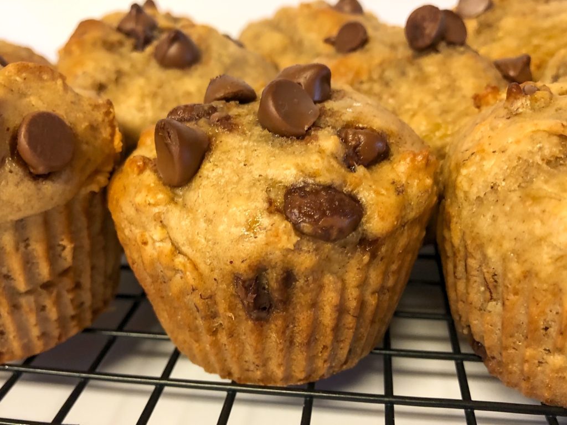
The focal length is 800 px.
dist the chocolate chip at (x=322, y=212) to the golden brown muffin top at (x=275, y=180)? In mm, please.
13 mm.
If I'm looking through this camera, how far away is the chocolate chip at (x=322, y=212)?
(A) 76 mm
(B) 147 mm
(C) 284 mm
(B)
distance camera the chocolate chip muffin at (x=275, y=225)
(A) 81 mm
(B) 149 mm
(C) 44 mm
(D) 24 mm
(B)
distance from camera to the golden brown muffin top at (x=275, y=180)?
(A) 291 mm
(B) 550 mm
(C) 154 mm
(C)
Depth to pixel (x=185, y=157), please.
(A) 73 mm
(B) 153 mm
(B)
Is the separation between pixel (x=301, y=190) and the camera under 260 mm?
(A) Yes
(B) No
(A)
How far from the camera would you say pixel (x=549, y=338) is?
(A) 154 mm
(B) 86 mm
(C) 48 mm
(A)
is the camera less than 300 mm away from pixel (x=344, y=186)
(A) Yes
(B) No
(A)
